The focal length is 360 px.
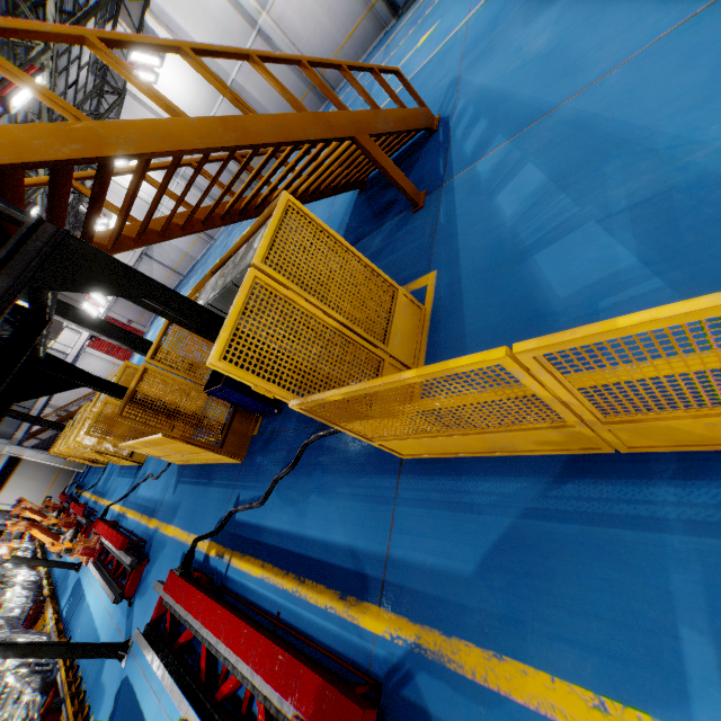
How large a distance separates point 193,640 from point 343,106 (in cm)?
815

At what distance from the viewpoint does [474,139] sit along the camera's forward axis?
19.2 feet

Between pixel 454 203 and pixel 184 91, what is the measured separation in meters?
21.2

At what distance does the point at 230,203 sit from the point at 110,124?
2724mm

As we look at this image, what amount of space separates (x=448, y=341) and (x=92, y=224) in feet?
13.9

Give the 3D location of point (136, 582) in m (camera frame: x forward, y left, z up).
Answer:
(7.74, 4.80, -4.78)

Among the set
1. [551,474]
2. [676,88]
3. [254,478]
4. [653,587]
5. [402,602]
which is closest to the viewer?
[653,587]

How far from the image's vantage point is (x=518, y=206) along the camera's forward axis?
4.35 metres

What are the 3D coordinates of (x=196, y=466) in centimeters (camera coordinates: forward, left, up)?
(849, 386, -251)

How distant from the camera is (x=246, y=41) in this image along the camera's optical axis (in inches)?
653

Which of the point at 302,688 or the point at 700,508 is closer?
the point at 700,508

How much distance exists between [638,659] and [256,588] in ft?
13.9

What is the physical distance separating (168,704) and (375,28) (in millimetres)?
21667

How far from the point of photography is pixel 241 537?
18.4 feet

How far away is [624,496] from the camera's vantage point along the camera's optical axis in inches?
92.6

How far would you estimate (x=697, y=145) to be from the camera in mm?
3053

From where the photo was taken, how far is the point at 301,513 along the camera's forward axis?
15.7 ft

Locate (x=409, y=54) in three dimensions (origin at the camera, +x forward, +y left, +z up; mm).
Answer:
(11070, -1505, 9392)

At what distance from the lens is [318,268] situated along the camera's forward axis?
12.4 ft

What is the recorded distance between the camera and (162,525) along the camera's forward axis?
8391 mm

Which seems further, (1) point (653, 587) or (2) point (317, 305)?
(2) point (317, 305)

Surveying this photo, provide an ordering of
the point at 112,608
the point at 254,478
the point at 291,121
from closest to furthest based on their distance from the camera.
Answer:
the point at 291,121, the point at 254,478, the point at 112,608

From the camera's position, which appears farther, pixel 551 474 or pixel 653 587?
pixel 551 474
